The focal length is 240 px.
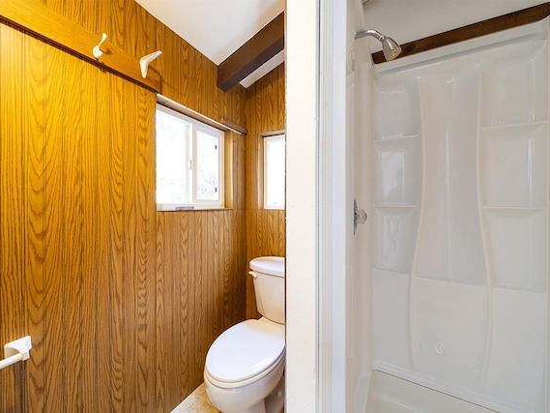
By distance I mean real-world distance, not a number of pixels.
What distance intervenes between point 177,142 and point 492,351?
1961mm

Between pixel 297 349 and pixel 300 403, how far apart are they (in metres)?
0.12

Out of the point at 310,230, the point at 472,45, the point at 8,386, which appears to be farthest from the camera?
the point at 472,45

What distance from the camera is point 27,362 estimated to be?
81 cm

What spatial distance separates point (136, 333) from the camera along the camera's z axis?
1.14 m

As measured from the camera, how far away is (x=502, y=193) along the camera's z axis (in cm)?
112

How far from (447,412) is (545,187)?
1123 mm

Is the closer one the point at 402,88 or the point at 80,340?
the point at 80,340

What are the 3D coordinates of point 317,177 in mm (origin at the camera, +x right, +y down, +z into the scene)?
(88, -60, 507)

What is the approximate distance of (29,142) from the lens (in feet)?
2.64

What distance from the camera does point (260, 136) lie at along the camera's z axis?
1907mm

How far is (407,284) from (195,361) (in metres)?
1.32

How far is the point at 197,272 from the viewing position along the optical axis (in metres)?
1.50

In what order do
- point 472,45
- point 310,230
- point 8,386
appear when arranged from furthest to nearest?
1. point 472,45
2. point 8,386
3. point 310,230

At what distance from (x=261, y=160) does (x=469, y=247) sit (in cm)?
139

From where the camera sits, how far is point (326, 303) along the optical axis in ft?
1.76

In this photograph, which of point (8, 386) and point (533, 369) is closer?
point (8, 386)

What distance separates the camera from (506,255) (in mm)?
1113

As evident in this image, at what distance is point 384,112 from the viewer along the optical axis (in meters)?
1.35

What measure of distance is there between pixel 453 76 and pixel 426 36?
244 millimetres

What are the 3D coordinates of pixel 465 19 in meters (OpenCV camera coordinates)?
(0.88, -0.86, 1.14)

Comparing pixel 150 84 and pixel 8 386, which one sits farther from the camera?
pixel 150 84

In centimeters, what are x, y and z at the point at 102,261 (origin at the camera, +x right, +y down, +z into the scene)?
(-71, 23, 101)
